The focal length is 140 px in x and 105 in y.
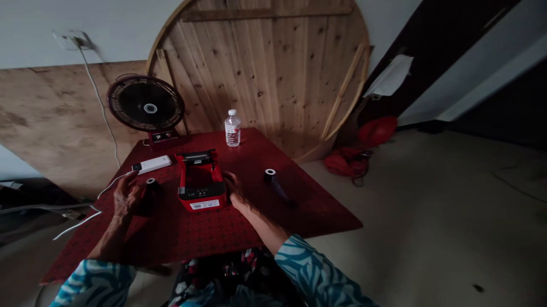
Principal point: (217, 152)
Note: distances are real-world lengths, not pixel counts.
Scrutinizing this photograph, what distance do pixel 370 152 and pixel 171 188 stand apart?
72.44 inches

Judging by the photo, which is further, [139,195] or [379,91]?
[379,91]

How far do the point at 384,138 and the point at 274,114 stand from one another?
6.553 feet

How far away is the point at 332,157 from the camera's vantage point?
4.550 ft

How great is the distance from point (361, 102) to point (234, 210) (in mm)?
1915

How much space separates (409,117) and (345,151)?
1.54m

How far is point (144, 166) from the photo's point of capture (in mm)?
555

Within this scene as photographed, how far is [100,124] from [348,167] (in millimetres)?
2022

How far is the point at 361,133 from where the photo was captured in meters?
1.66

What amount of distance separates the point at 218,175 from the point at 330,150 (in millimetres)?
1659

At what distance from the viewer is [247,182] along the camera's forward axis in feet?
1.50

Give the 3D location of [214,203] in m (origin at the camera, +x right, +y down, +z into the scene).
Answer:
(-0.007, 0.174, 0.353)

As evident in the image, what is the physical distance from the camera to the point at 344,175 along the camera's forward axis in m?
1.32

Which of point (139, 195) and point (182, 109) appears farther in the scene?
point (182, 109)

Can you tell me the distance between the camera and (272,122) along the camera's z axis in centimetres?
105.3

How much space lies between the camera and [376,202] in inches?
44.71

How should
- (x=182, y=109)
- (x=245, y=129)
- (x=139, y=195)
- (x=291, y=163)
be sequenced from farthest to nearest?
1. (x=245, y=129)
2. (x=182, y=109)
3. (x=291, y=163)
4. (x=139, y=195)

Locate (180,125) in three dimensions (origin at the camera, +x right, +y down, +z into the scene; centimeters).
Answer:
(-25.0, -23.9, 92.6)

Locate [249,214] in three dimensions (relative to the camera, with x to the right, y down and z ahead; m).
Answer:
(0.078, 0.201, 0.331)

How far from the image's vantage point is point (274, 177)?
1.426 feet

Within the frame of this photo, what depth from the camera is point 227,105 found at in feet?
2.95

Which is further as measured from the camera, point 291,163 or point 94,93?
point 94,93

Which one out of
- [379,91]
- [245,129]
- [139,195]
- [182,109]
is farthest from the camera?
[379,91]
